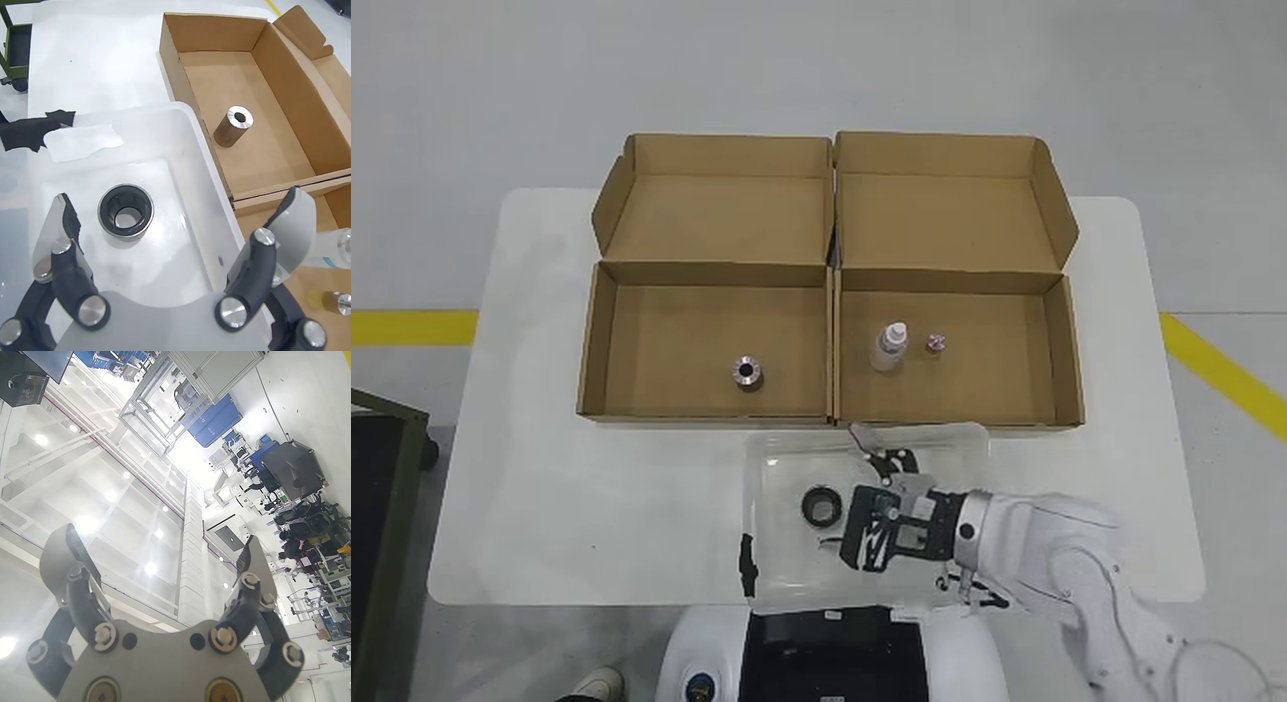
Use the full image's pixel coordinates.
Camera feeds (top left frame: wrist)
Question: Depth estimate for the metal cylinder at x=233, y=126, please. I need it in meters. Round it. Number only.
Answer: 0.25

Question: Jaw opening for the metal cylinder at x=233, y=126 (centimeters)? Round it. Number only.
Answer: 4

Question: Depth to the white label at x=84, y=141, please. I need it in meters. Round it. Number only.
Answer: 0.19

